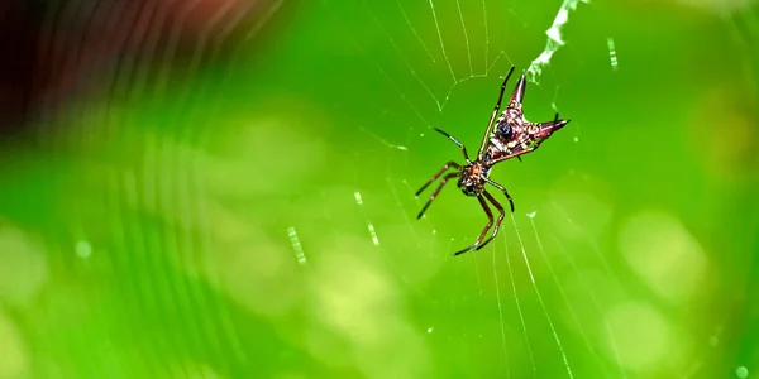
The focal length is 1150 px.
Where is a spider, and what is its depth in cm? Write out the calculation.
Pixel: (492, 154)
Edge pixels: (454, 255), (523, 73)
Size in pixels = sqrt((523 - 454)**2 + (255 - 73)**2) = 195 px
True size ~ 1.6 cm
Distance = focal length * true size / size in pixels = 1150 * 1.6 / 195 = 9.4 cm
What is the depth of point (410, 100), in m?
0.095
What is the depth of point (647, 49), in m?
0.093
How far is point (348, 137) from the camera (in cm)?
9.7
